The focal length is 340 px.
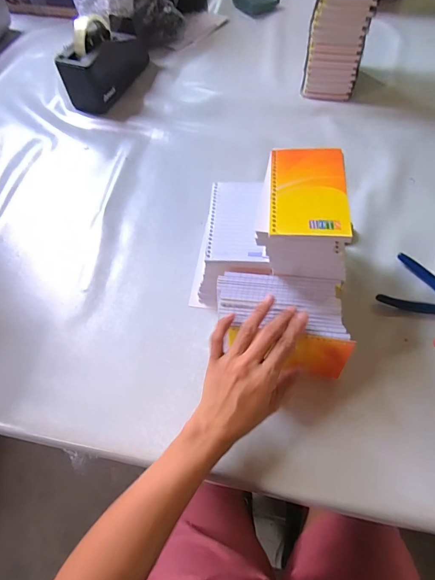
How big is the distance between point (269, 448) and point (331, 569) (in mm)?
230

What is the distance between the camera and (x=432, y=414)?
37.6 cm

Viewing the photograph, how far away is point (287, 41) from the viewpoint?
74.7cm

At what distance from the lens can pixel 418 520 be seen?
334 mm

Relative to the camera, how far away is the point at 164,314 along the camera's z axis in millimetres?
463

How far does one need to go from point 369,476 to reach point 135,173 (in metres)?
0.560

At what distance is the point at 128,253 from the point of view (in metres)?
0.512

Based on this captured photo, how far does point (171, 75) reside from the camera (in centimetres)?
73.0

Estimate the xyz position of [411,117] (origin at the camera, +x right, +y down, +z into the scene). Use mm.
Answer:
(351, -312, 630)

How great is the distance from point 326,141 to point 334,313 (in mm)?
390

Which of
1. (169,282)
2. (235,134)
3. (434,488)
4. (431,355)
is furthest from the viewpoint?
(235,134)

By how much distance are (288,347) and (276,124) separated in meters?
0.482

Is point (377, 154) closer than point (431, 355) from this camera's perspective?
No

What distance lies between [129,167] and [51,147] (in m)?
0.158

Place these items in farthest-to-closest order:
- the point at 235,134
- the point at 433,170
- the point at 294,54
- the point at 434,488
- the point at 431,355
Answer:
the point at 294,54, the point at 235,134, the point at 433,170, the point at 431,355, the point at 434,488

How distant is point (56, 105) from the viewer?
702 millimetres

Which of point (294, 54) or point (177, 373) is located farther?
point (294, 54)

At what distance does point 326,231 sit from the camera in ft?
1.119

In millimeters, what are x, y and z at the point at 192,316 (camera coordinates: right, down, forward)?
(-34, 37, 457)

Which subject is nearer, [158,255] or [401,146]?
[158,255]

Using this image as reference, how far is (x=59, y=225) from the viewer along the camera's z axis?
551 millimetres

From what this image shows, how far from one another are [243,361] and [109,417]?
0.628 feet

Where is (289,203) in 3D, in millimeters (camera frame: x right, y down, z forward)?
(75, -90, 359)
